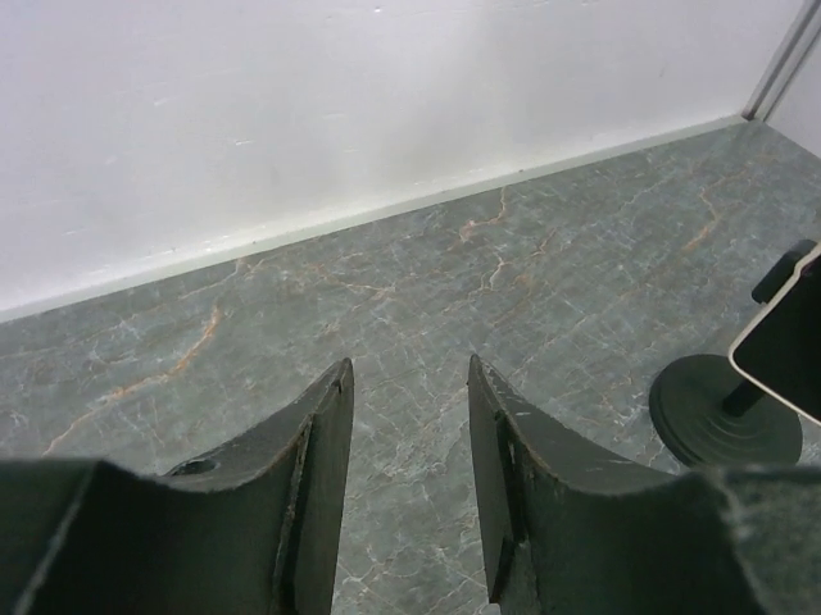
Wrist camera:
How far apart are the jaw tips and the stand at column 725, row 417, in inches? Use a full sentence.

The stand at column 725, row 417 is located 13.8in from the end effector's fingertips.

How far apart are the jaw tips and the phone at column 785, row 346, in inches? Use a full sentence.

The phone at column 785, row 346 is located 9.6in from the end effector's fingertips.

